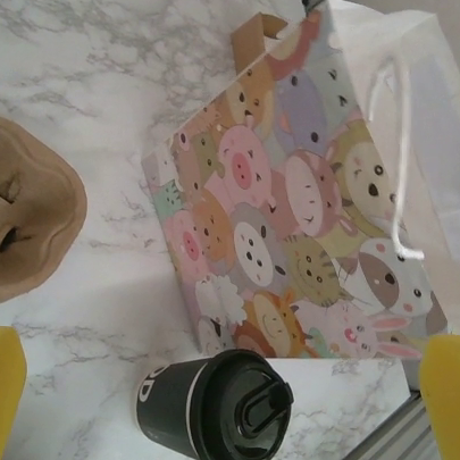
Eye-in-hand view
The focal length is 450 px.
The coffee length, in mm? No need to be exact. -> 119 millimeters
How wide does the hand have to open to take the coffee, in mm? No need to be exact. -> 83 millimeters
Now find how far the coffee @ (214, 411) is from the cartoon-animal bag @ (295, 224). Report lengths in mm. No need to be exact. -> 139 millimeters
